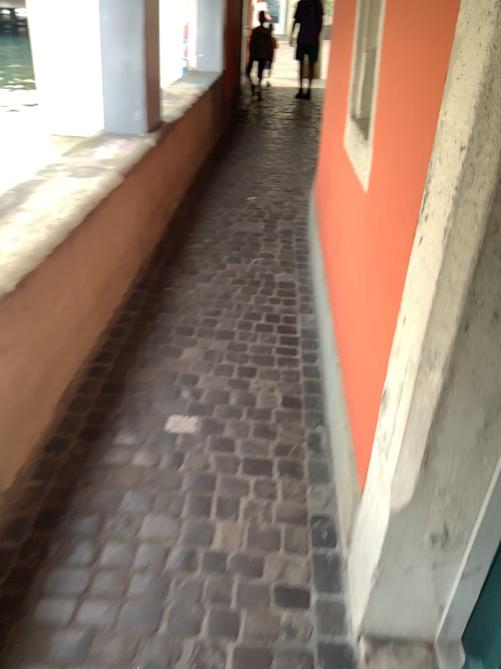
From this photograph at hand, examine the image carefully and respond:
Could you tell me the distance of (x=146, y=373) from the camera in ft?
7.73

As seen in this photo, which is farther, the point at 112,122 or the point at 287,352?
the point at 112,122

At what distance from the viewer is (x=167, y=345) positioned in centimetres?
255

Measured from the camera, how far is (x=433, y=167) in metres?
1.00

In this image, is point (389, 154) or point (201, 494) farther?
point (201, 494)

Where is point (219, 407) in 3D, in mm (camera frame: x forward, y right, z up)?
(2180, -118, -314)

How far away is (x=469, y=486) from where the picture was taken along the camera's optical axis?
1131 millimetres

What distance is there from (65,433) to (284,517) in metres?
0.85

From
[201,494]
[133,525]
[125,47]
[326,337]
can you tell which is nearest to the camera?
[133,525]

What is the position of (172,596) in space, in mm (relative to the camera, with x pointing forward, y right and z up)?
(1486, -206, -714)

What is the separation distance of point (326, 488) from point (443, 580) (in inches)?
22.9

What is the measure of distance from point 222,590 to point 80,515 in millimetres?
502

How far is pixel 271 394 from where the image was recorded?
2266 millimetres

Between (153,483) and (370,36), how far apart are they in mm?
1804

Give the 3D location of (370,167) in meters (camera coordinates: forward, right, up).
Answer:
(1.66, 0.36, 0.47)

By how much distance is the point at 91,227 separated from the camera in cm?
232

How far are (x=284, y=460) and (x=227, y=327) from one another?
0.91m

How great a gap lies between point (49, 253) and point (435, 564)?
154cm

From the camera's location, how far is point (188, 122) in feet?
15.1

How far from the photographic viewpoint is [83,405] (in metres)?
2.16

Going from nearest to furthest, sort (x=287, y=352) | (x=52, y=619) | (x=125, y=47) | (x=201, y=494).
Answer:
(x=52, y=619), (x=201, y=494), (x=287, y=352), (x=125, y=47)

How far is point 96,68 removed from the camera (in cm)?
325

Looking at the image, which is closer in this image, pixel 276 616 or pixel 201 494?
pixel 276 616
